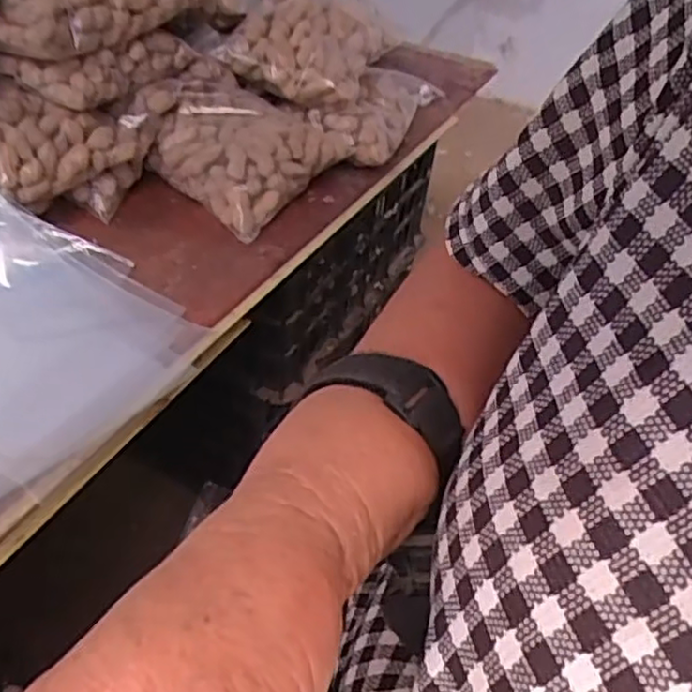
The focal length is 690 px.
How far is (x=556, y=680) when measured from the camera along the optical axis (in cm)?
14.6

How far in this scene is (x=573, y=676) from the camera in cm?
14.3

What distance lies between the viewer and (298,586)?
0.168m

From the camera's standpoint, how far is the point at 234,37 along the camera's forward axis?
67.0 centimetres

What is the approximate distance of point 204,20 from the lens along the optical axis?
70.5 centimetres

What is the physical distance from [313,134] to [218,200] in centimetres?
11.4

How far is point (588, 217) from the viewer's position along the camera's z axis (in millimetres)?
245

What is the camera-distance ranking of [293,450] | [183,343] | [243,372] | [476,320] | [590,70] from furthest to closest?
[243,372], [183,343], [476,320], [590,70], [293,450]

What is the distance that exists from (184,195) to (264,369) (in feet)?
0.836

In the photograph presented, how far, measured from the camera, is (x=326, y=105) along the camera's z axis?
680 millimetres

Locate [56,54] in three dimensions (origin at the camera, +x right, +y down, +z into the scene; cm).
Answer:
(-23.2, -23.3, 55.6)

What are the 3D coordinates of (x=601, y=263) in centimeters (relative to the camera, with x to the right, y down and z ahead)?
(6.7, -2.2, 18.1)

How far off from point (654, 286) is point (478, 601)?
8.7cm

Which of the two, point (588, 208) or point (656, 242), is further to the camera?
point (588, 208)

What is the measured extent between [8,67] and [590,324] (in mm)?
582

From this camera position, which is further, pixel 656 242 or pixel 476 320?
pixel 476 320

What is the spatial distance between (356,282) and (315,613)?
2.732 ft

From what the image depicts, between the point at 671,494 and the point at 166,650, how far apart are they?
0.372 ft

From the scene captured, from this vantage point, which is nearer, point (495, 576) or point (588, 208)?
point (495, 576)

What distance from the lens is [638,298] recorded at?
0.167 meters

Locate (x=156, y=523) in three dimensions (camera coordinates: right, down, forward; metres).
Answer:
(-0.287, 0.268, 1.048)

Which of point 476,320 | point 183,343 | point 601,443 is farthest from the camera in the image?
point 183,343

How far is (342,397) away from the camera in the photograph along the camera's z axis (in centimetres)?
23.5
